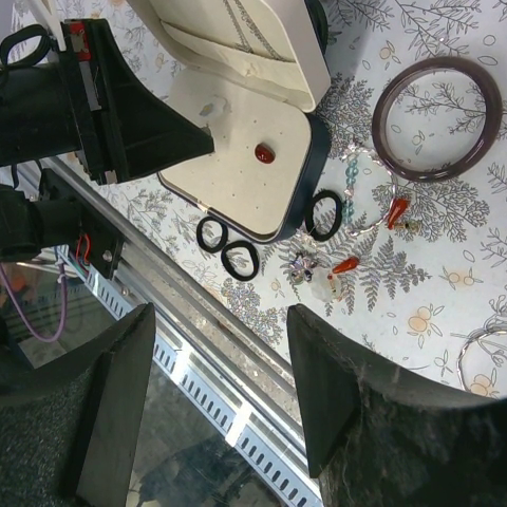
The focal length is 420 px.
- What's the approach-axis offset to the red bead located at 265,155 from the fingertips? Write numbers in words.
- eighteen centimetres
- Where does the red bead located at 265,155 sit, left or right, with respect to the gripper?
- right
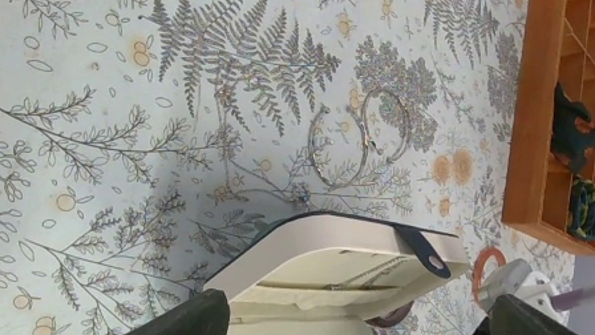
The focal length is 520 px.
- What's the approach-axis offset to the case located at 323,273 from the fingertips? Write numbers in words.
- ten centimetres
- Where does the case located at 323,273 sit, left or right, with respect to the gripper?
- left
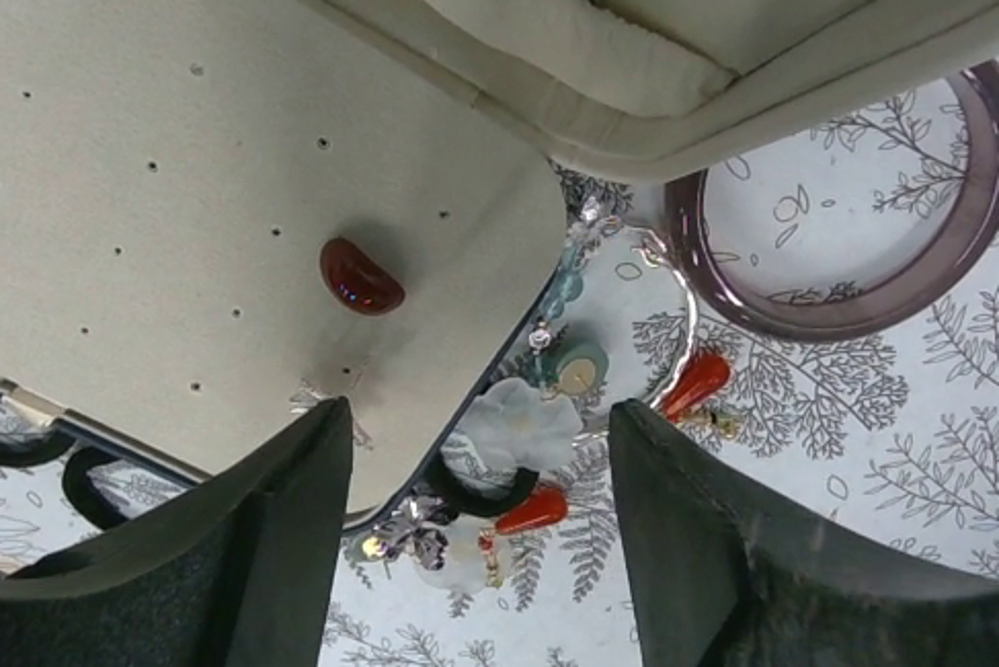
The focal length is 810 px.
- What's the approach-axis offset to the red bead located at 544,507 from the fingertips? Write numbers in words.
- two centimetres
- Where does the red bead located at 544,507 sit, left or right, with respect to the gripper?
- right
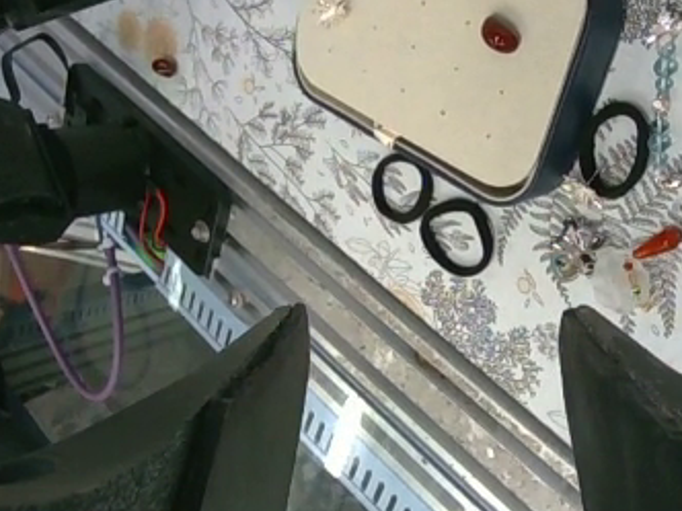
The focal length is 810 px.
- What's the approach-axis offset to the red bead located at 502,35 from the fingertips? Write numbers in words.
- eighteen centimetres
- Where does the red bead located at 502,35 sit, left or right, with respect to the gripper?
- right
